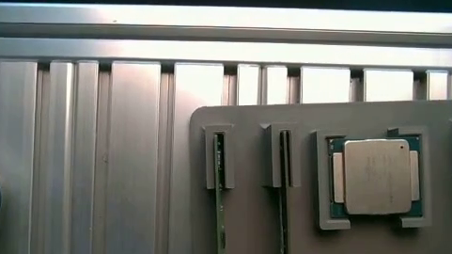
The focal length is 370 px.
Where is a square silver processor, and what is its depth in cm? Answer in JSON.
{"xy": [375, 163], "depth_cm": 21.0}
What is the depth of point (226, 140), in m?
0.20
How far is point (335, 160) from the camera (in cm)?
21.2
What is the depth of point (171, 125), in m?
0.23
